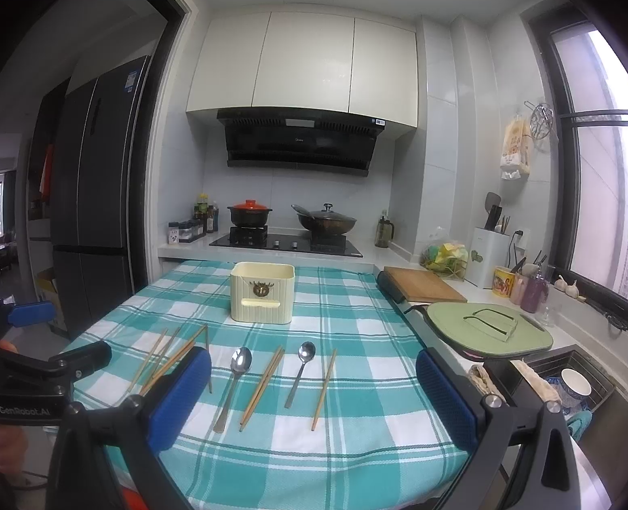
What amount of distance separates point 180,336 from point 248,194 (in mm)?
1212

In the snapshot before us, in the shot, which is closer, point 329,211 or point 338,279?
point 338,279

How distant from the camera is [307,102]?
1.084m

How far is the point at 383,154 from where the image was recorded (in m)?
1.511

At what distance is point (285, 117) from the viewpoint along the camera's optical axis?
3.712 ft

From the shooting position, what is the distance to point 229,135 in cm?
127.0

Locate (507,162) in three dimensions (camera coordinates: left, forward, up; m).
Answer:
(-0.804, 0.750, 0.406)

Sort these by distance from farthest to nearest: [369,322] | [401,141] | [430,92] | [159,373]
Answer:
[401,141] > [430,92] > [369,322] > [159,373]

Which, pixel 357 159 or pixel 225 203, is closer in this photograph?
pixel 357 159

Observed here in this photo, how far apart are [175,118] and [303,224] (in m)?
0.902

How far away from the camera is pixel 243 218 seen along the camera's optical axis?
125.3cm

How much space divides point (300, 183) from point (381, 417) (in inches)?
56.02

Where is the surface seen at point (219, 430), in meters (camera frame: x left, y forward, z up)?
(0.136, 0.269, -0.246)

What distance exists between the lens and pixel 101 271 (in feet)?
3.193

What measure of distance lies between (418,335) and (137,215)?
1.200m

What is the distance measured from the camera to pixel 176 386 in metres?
0.076

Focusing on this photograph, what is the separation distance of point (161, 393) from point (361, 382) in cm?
41.8

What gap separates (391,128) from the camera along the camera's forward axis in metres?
1.248

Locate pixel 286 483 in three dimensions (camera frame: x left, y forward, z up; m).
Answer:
(0.033, 0.202, -0.273)

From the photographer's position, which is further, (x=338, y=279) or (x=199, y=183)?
(x=199, y=183)

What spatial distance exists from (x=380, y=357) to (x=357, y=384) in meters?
0.108

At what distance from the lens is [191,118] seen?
3.744ft

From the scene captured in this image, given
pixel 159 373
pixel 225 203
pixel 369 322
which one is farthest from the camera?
pixel 225 203
